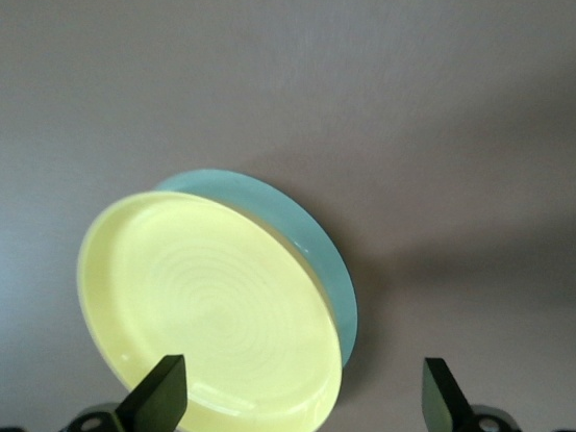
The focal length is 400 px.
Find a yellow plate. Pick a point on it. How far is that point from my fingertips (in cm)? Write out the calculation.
Where the fingertips would meet: at (309, 367), depth ≈ 16.4 cm
Yellow plate: at (183, 274), depth ≈ 26.8 cm
Forward = object depth - fingertip depth = 26.8 - 16.4 = 10.4 cm
Right of the fingertips ≈ -9.1 cm
Down from the fingertips ≈ -2.4 cm
Total distance = √(forward² + right² + down²) = √(10.4² + (-9.1)² + (-2.4)²) = 14.0 cm
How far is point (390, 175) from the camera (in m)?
0.222
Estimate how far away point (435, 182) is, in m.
0.215
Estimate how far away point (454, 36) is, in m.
0.189
